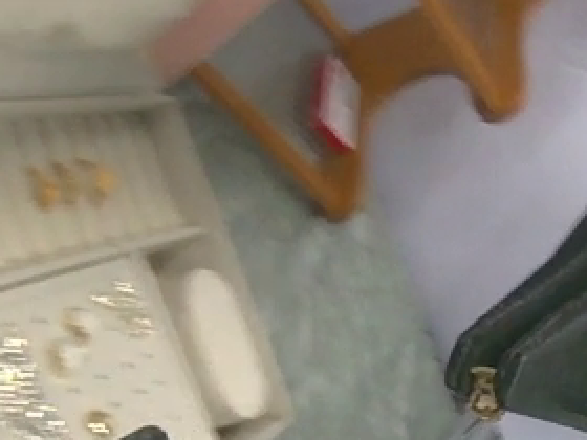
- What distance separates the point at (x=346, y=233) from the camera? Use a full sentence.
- The estimated depth of the point at (x=346, y=233) from the camera is 0.730 m.
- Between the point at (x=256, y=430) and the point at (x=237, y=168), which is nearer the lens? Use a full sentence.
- Between the point at (x=237, y=168) and the point at (x=256, y=430), the one that comes first in depth is the point at (x=256, y=430).
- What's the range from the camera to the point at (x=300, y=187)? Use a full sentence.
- Along the camera's viewing axis, the point at (x=300, y=187) is 0.688 m out.
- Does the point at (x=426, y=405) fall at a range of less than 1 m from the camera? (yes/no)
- yes
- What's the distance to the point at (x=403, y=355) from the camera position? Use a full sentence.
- The photo places the point at (x=403, y=355) at a depth of 0.750 m.
